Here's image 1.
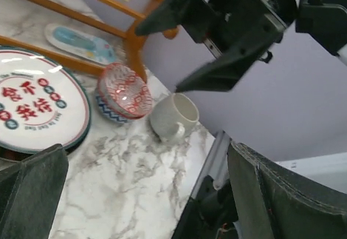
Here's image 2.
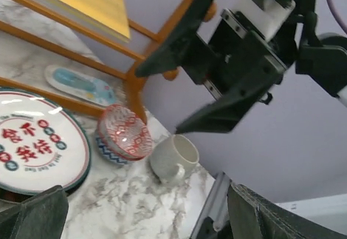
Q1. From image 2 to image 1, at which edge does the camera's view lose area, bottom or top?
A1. top

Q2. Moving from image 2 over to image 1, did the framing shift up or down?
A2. down

